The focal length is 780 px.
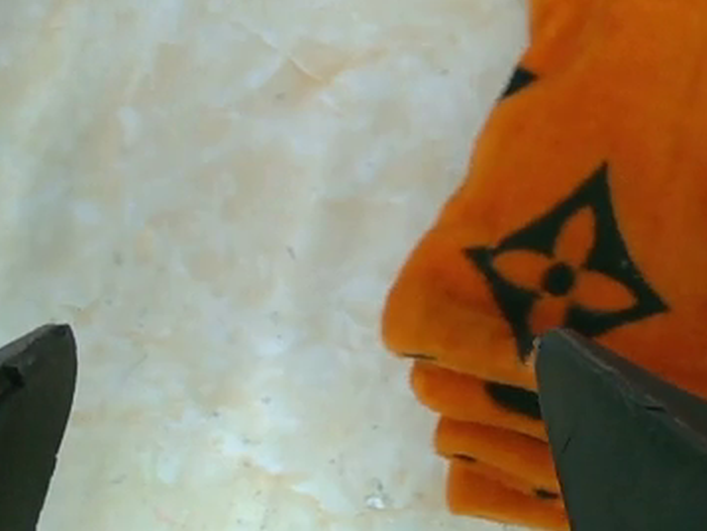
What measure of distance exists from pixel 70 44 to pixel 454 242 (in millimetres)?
314

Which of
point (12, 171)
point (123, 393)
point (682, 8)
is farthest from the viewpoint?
point (12, 171)

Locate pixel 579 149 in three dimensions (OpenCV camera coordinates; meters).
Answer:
(0.072, -0.037, 0.250)

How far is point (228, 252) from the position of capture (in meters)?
0.385

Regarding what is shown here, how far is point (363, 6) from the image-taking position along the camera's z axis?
0.381 m

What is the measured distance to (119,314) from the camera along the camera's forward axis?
40.6 cm

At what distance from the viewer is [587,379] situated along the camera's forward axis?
125mm

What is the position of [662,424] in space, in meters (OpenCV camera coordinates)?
(0.038, 0.020, 0.099)

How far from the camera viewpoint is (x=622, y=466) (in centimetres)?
11.1

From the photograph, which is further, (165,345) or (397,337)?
(165,345)

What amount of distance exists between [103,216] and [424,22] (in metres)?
0.202

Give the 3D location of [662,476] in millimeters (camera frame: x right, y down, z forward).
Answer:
(39, 26, 99)

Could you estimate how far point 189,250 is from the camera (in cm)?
39.5

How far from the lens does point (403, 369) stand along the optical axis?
1.104 feet

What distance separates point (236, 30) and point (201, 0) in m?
0.034

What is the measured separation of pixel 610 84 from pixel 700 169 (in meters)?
0.039

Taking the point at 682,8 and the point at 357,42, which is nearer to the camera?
the point at 682,8

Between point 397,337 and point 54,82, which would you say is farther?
point 54,82

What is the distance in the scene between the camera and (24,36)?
48.1cm

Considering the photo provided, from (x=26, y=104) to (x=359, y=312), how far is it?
265 millimetres

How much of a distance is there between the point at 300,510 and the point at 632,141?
0.209m

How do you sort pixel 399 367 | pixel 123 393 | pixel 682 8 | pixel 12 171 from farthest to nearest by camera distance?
pixel 12 171 → pixel 123 393 → pixel 399 367 → pixel 682 8

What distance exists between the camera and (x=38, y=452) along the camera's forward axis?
0.127m
